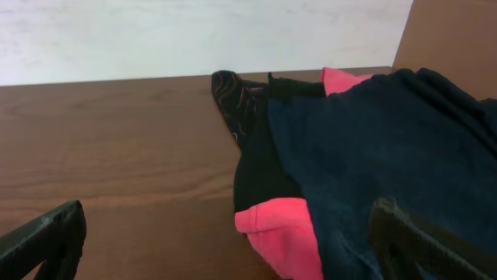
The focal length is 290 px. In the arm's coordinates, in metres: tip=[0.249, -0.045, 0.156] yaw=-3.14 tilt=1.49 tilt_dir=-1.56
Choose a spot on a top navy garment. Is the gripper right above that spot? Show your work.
Top navy garment: pixel (399, 140)
Where the gripper would land: below the image
Offset right in the image ≈ 0.215 m
Offset up in the image ≈ 0.238 m
Image right, in the arm's axes = (cos(yaw), sin(yaw)) = (cos(-3.14), sin(-3.14)) = (-1.000, -0.002)
Image up, in the arm's axes = (-sin(yaw), cos(yaw)) = (0.002, -1.000)
Move = offset right × image right + offset up × image up = 0.215 × (-1.000, -0.002) + 0.238 × (0.002, -1.000) = (-0.215, -0.238) m
Target = tip + move = (0.249, -0.045) + (-0.215, -0.238) = (0.034, -0.283) m
Distance to move = √((-0.215)² + (-0.238)²) = 0.321 m
Lined up (within 0.02 m)? 0.321 ≥ 0.02, so no
